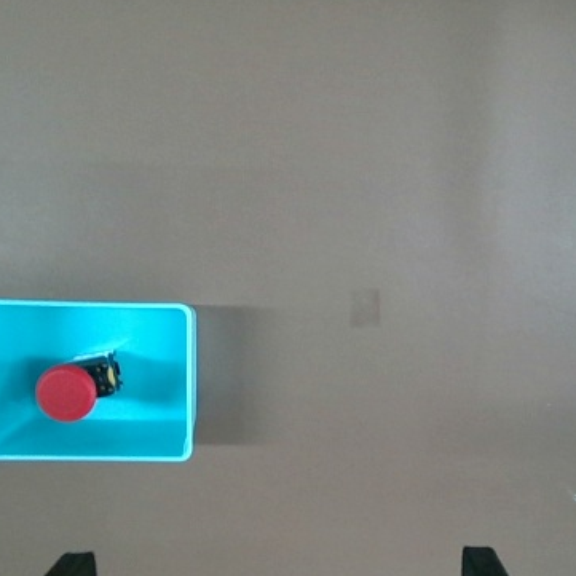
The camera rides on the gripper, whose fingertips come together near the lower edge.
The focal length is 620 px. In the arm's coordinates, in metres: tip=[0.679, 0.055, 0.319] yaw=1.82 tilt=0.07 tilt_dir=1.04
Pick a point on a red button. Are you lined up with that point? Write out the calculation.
Red button: at (67, 394)
Spot straight below the gripper: (287, 351)
Offset right in the picture: about -0.146 m
Offset up in the picture: about -0.011 m
Picture right, in the arm's axes = (cos(yaw), sin(yaw)) = (cos(1.82), sin(1.82)) = (-0.247, 0.969)
Picture up, in the arm's axes = (-sin(yaw), cos(yaw)) = (-0.969, -0.247)
Move = offset right * picture right + offset up * picture up = -0.146 * (-0.247, 0.969) + (-0.011) * (-0.969, -0.247) = (0.047, -0.139) m
Target = tip + move = (0.679, 0.055) + (0.047, -0.139) = (0.726, -0.084) m
Distance to move = sqrt(0.047^2 + (-0.139)^2) = 0.147 m
Lined up (within 0.02 m)? 0.147 >= 0.02, so no
